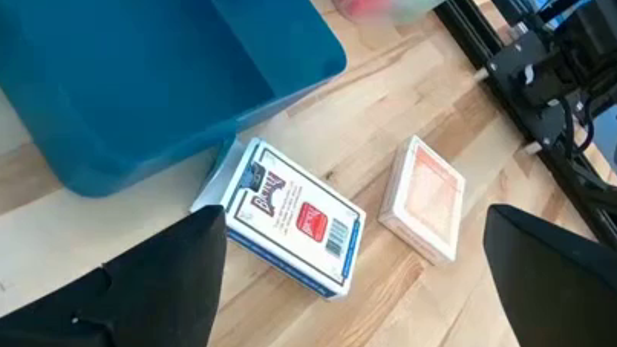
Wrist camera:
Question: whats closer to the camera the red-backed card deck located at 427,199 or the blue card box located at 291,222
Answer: the blue card box

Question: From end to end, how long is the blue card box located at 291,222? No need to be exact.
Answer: 4 inches

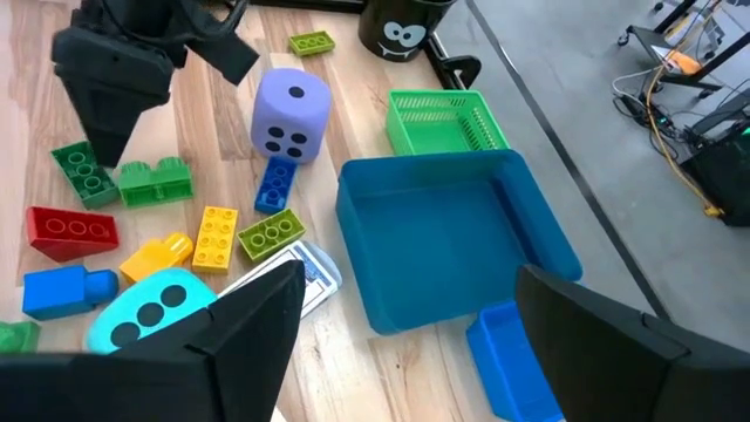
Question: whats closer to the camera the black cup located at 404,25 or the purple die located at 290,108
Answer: the purple die

